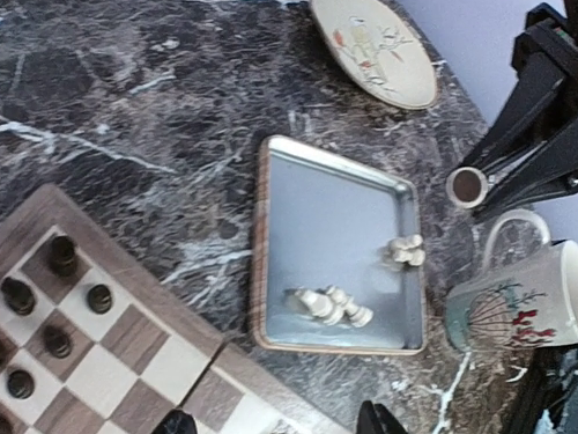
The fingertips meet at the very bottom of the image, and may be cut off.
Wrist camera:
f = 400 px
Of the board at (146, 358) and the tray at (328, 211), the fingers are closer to the board.
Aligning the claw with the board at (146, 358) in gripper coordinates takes 7.1 cm to the left and 6.9 cm down.
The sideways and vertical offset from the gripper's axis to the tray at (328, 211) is 4.8 cm to the right and 4.7 cm down.
